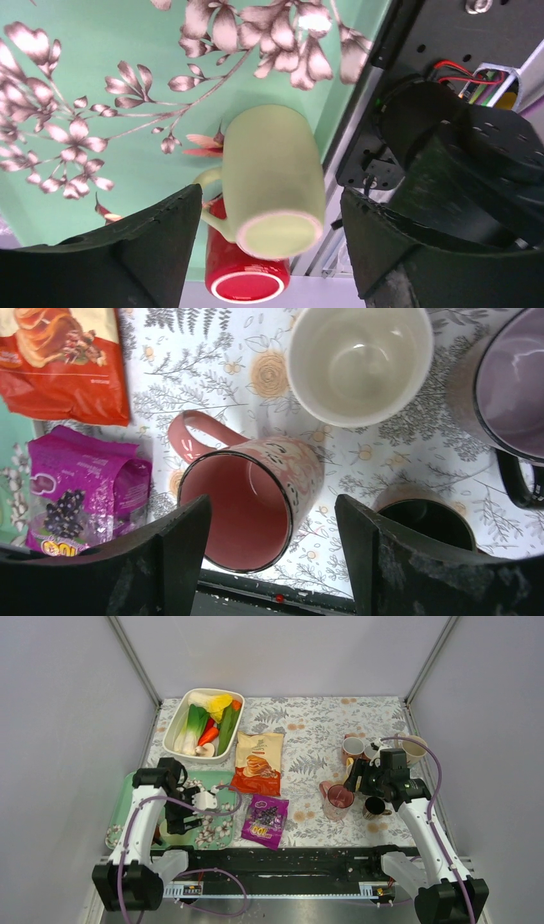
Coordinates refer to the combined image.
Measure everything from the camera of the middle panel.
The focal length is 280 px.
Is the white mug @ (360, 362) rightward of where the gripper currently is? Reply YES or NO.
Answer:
YES
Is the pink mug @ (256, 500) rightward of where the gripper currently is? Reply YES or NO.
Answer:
NO
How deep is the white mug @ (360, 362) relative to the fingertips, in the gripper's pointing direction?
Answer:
14.5 centimeters
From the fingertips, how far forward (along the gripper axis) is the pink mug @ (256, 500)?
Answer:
7.6 centimeters
